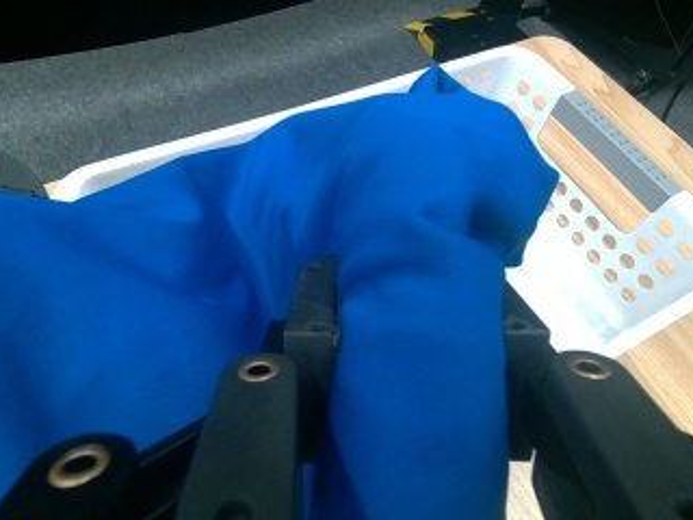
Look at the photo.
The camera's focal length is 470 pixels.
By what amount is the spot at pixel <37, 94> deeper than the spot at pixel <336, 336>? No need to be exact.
Relative to the camera, the spot at pixel <37, 94> is deeper than the spot at pixel <336, 336> by 44 inches.
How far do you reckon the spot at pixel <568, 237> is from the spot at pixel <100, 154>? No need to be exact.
Taking depth into account, the spot at pixel <568, 237> and the spot at pixel <100, 154> are 44 inches apart.
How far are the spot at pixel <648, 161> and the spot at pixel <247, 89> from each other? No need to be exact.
The distance of the spot at pixel <648, 161> from the spot at pixel <247, 89> is about 47 inches.
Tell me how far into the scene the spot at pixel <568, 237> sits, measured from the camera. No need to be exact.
The camera is separated from the spot at pixel <568, 237> by 11 inches.
